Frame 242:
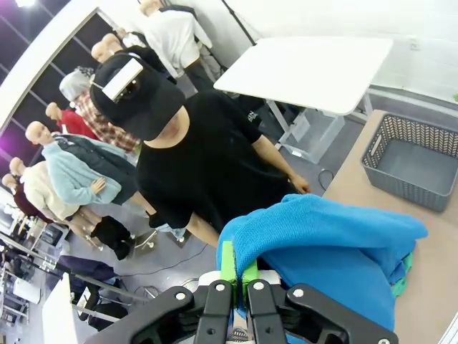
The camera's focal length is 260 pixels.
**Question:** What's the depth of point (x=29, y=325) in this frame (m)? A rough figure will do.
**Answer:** 3.9 meters

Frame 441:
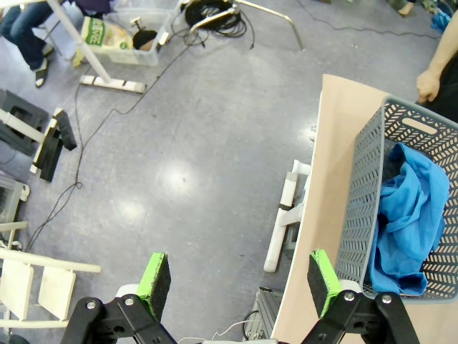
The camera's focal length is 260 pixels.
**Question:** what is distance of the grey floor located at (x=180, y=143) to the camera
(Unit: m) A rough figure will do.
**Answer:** 1.4 meters

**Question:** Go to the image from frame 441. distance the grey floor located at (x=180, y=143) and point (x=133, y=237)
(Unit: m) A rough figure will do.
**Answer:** 0.6 meters

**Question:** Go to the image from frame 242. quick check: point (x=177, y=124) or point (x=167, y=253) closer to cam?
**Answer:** point (x=177, y=124)

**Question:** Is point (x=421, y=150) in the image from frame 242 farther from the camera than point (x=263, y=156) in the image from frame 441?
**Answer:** no

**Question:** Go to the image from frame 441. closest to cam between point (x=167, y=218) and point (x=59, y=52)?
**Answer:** point (x=167, y=218)

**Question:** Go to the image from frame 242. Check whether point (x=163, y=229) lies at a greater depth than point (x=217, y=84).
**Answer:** yes

